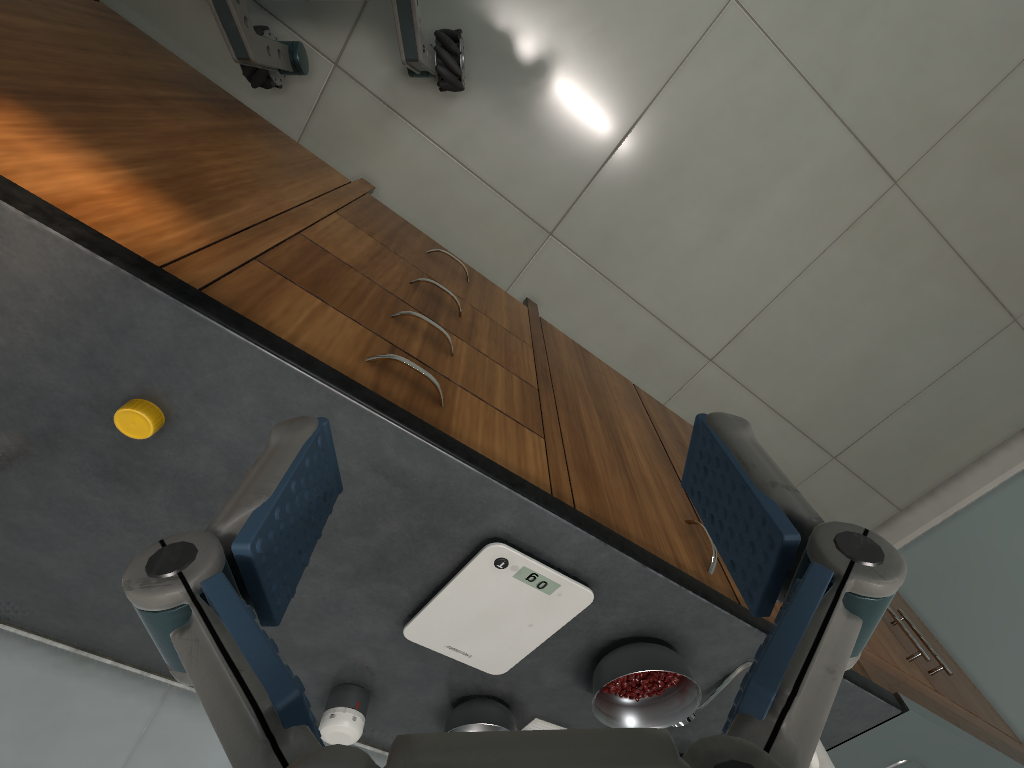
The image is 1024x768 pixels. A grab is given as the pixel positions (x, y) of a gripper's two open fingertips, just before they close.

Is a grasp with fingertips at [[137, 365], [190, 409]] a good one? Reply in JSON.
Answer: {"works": false, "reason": "misses"}

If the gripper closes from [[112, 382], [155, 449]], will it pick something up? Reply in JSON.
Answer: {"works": true}

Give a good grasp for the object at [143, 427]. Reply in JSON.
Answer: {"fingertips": [[116, 395], [169, 436]]}

